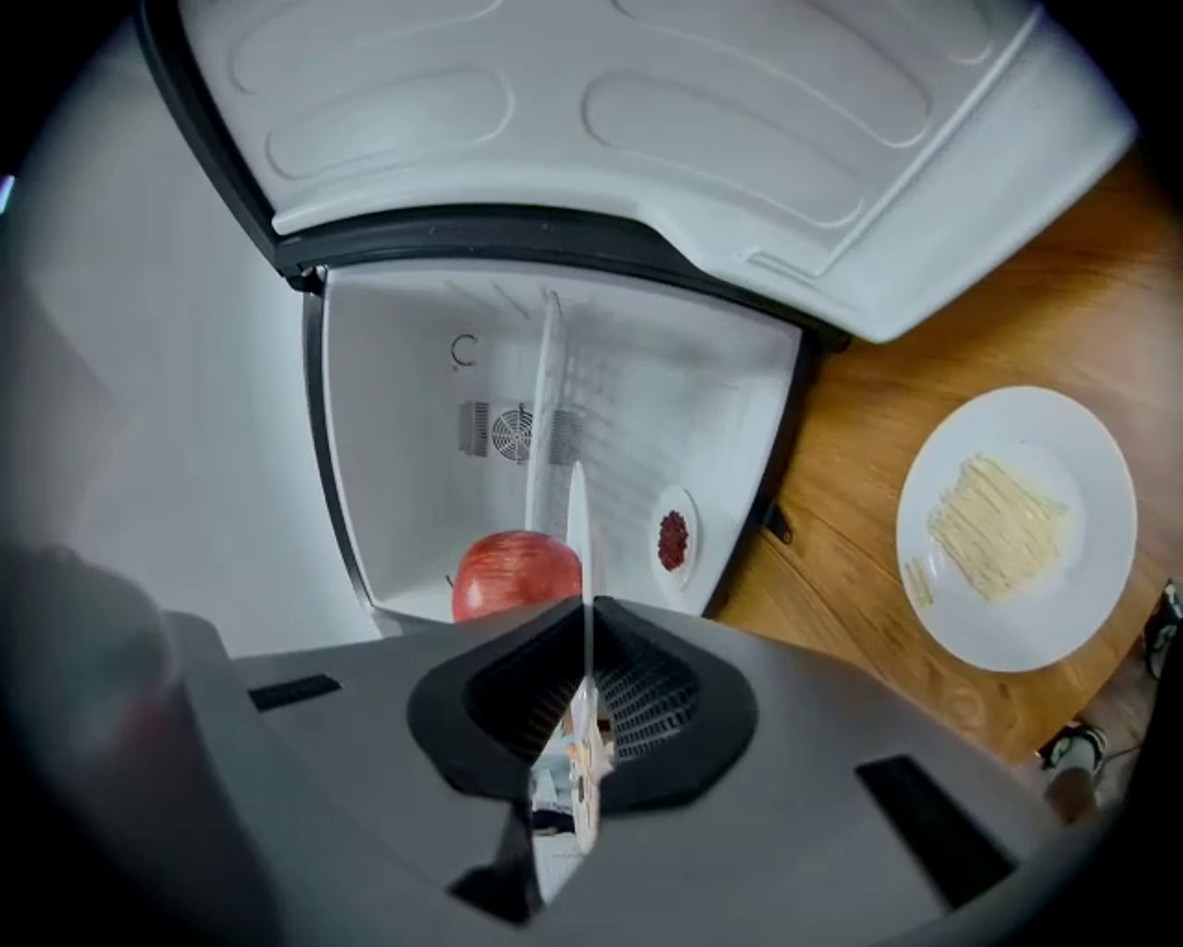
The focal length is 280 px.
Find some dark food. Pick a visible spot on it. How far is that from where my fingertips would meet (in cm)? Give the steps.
Where the fingertips would meet: pixel (576, 598), depth ≈ 10.7 cm
Dark food: pixel (671, 544), depth ≈ 37.7 cm
Ahead = object depth - fingertip depth = 37.7 - 10.7 = 27.0 cm
Right of the fingertips ≈ 11.7 cm
Down from the fingertips ≈ 5.6 cm
Total distance = √(ahead² + right² + down²) = √(27.0² + 11.7² + 5.6²) = 30.0 cm
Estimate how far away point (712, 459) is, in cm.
32.3
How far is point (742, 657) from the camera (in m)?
0.06
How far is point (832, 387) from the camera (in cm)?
21.0
